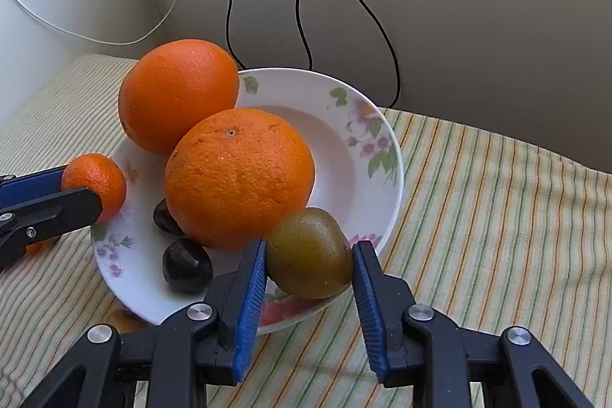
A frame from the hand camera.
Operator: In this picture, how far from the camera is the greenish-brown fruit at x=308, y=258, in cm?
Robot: 10.7 cm
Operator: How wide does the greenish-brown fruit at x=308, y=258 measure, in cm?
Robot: 2.9 cm
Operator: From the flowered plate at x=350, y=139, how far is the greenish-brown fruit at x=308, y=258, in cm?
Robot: 9.8 cm
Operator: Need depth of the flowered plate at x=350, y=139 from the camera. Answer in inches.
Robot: 7.5 in
